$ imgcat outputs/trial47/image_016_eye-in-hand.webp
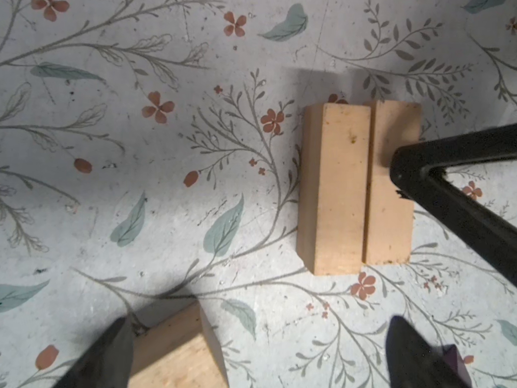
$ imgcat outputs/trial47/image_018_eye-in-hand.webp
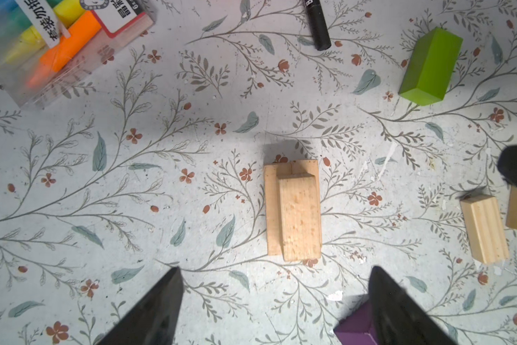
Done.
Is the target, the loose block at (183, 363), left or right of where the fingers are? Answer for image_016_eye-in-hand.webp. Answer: left
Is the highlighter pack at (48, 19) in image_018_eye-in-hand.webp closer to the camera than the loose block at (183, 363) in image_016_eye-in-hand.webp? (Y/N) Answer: N
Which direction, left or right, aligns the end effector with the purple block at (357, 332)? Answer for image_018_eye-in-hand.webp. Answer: right
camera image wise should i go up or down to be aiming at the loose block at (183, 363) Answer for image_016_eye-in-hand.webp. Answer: down
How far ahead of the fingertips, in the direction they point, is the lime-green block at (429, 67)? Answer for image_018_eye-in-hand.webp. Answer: 17 centimeters
